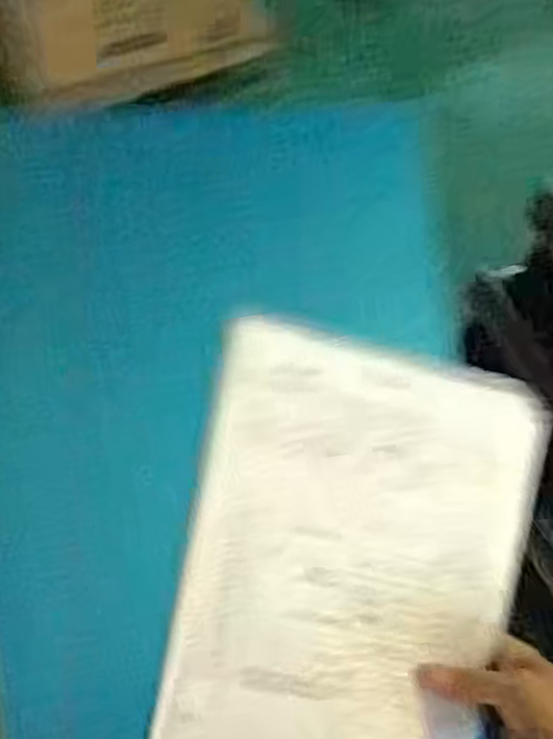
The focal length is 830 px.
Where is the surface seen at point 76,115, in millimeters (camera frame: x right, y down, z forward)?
(-448, -553, 1901)

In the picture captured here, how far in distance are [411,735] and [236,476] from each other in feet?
0.670

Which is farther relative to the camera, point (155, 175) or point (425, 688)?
point (155, 175)

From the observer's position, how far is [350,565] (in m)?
0.538

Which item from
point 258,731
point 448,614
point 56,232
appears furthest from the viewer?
point 56,232

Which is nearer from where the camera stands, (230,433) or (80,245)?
(230,433)

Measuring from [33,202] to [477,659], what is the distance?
154.8 cm

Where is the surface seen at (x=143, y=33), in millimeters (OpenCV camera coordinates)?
(-288, -692, 1850)

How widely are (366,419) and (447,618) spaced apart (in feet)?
0.468

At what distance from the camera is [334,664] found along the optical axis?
0.518 m

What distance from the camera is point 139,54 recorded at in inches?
73.77

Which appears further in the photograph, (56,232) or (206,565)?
(56,232)

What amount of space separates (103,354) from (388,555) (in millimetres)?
1218

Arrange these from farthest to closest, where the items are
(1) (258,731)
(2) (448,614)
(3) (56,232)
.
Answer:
(3) (56,232)
(2) (448,614)
(1) (258,731)

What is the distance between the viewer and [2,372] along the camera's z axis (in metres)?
1.538

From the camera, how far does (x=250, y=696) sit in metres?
0.494

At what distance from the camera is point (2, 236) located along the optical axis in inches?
68.88

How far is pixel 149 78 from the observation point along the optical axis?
1904 millimetres

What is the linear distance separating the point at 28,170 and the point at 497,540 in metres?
1.547

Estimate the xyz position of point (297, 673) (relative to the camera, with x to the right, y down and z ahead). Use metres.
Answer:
(0.014, 0.193, 0.508)

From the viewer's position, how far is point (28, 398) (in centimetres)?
157.3

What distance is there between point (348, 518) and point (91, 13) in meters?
1.562

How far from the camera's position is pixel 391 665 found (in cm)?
52.9
